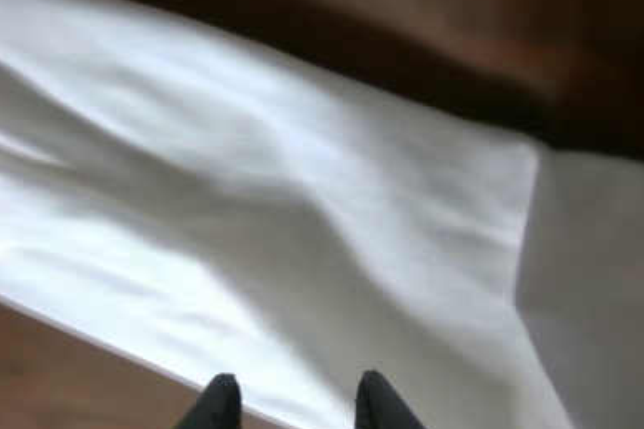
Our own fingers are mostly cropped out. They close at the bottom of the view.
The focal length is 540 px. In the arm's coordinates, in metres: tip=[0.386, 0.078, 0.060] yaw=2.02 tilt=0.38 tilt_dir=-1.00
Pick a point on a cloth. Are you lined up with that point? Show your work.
Cloth: pixel (267, 226)
Where the gripper would land: (384, 245)
Offset right in the picture ≈ -0.035 m
Offset up in the picture ≈ -0.001 m
Picture right, in the arm's axes = (cos(yaw), sin(yaw)) = (cos(2.02), sin(2.02)) = (-0.434, 0.901)
Picture up, in the arm's axes = (-sin(yaw), cos(yaw)) = (-0.901, -0.434)
Move = offset right × picture right + offset up × picture up = -0.035 × (-0.434, 0.901) + (-0.001) × (-0.901, -0.434) = (0.016, -0.031) m
New position = tip + move = (0.386, 0.078) + (0.016, -0.031) = (0.402, 0.047) m
Length of the move = √(0.016² + (-0.031)²) = 0.035 m
Lined up (within 0.02 m)? 0.035 ≥ 0.02, so no
